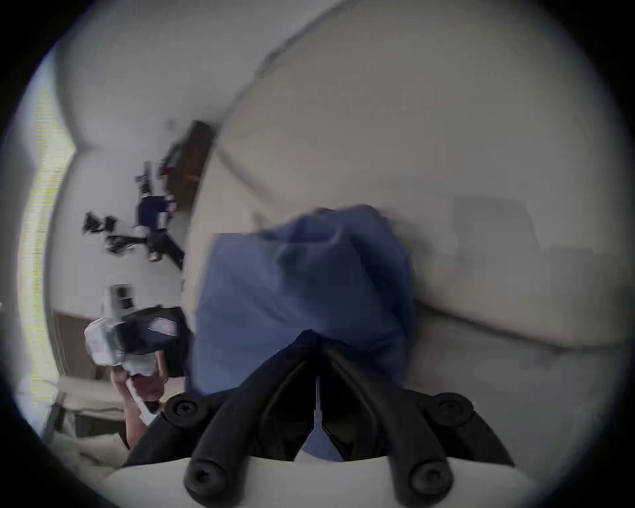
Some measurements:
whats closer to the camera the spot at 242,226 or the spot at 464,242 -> spot at 464,242
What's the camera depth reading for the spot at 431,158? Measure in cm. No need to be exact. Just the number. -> 10
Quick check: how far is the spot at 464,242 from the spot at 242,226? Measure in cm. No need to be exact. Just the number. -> 28
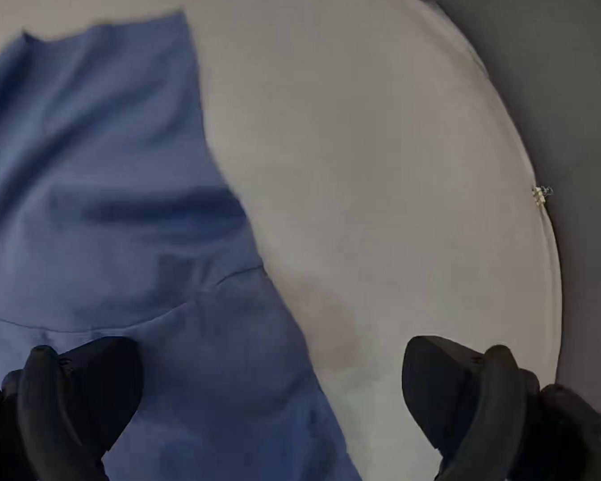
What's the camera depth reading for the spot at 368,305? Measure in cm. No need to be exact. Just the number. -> 12
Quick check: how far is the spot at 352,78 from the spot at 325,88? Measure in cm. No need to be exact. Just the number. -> 3
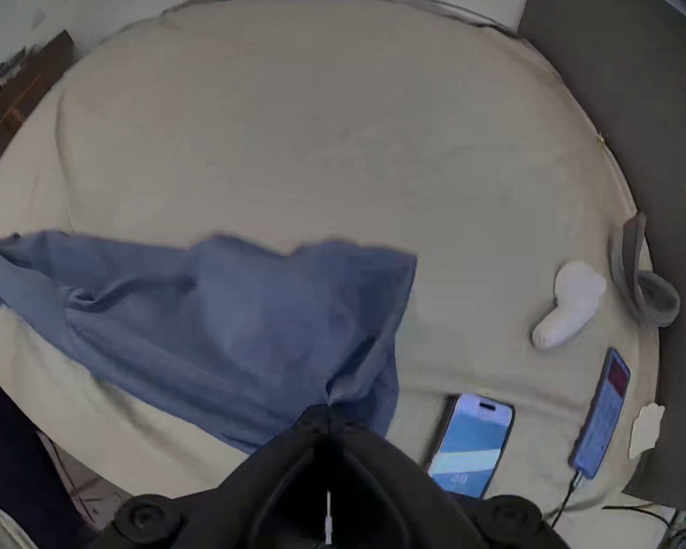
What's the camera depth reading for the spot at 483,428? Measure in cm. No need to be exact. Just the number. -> 19
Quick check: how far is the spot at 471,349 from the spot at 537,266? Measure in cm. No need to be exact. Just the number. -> 13
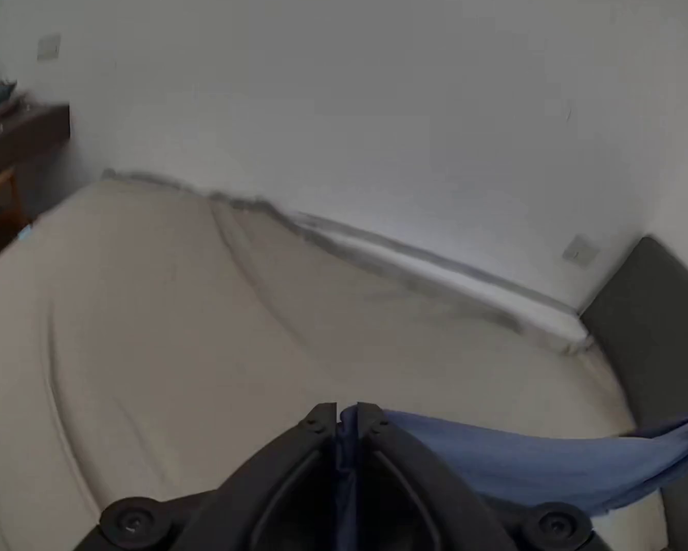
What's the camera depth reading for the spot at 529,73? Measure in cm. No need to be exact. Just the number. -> 55
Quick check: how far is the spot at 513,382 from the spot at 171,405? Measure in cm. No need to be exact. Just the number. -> 70
